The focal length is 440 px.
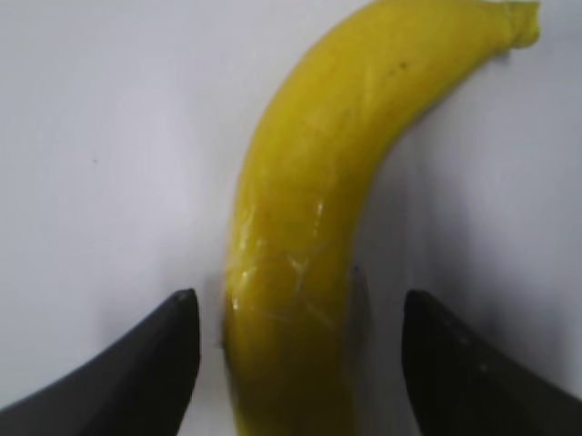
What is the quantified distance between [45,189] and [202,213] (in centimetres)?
5.1

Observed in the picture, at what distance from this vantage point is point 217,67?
0.139 m

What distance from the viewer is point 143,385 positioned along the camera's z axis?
0.081 metres

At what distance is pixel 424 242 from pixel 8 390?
0.483ft

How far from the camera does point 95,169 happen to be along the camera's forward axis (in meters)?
0.144

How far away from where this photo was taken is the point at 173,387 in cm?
9.8

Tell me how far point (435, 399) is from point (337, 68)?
7.7 cm

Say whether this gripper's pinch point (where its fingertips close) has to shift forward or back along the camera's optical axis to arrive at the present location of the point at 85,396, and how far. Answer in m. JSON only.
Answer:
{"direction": "back", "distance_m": 0.049}

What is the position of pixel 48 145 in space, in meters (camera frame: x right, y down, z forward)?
(-0.079, -0.019, 0.144)

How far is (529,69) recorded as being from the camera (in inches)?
5.14

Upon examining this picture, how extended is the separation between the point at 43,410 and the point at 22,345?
0.335 feet

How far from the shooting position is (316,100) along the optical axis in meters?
0.104

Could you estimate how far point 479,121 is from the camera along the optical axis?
134mm

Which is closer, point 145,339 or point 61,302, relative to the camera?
point 145,339

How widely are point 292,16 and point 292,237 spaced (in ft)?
0.231

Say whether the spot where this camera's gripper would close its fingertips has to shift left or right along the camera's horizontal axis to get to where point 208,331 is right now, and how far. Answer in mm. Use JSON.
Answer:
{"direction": "left", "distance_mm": 30}

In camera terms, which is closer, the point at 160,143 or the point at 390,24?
the point at 390,24

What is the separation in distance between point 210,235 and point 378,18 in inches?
3.18

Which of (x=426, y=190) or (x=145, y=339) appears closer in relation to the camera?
(x=145, y=339)

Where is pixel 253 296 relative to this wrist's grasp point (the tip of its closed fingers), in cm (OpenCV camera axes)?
(-1.2, -1.0, -1.2)

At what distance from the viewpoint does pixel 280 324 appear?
0.108 m

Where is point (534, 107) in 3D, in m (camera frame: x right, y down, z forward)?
(0.071, -0.029, 0.133)

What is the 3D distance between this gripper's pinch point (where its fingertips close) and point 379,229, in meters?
0.038

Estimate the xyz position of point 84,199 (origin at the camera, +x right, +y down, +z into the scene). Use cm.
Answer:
(-6.8, -0.2, 14.5)

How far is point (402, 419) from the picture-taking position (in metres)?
0.140
